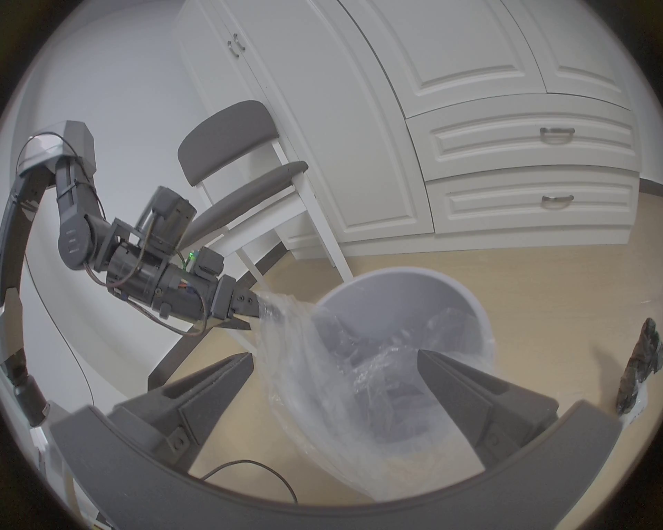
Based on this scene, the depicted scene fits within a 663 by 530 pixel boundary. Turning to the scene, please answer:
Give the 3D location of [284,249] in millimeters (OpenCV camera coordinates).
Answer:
(-338, -118, 1262)

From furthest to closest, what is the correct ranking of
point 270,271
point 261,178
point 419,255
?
point 270,271 → point 419,255 → point 261,178

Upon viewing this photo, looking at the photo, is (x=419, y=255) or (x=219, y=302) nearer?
(x=219, y=302)

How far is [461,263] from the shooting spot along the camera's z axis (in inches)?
19.55

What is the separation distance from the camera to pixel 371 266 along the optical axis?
2.332 ft

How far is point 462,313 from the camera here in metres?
0.166

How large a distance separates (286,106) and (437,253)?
2.468ft

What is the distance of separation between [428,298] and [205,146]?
2.637ft

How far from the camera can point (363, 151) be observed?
1.618 ft

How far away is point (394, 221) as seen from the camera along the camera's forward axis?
60.2 centimetres

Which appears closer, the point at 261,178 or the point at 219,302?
the point at 219,302

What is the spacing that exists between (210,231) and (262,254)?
0.869 m

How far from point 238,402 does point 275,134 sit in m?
0.904

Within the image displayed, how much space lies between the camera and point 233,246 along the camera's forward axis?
0.334m

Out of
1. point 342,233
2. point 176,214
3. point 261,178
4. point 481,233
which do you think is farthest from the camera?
point 342,233

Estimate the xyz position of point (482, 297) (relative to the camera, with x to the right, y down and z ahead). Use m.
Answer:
(0.390, 0.082, 0.372)

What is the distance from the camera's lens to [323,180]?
0.633m

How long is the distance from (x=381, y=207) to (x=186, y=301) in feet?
1.961

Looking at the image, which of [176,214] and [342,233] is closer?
[176,214]

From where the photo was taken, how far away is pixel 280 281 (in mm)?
948

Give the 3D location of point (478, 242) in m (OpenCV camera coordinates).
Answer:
(0.484, -0.076, 0.486)

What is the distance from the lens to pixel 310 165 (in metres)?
0.611

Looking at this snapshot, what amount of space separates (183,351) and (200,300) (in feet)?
3.081
